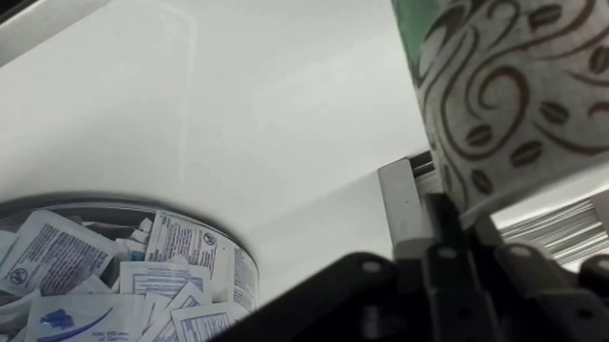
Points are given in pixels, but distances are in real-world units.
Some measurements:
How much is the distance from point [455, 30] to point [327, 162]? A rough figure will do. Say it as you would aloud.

twenty-one centimetres

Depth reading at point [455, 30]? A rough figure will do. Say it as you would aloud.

fourteen centimetres

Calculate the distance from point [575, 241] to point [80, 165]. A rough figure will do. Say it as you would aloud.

twenty-nine centimetres

